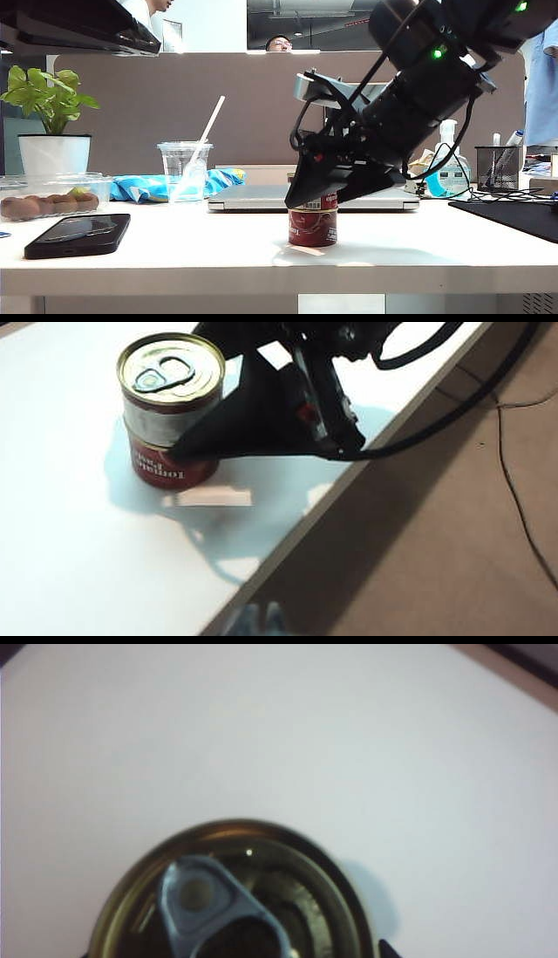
<question>Which way is the tomato can at column 169, row 391, left or right of the gripper jaws? Reply in plain English.</question>
<answer>From the hand's current position, the tomato can at column 169, row 391 is to the left.</answer>
<question>Please tell me the depth of the tomato can at column 169, row 391 as seen from the camera. Reply in plain English.</question>
<answer>The camera is separated from the tomato can at column 169, row 391 by 28.2 centimetres.</answer>
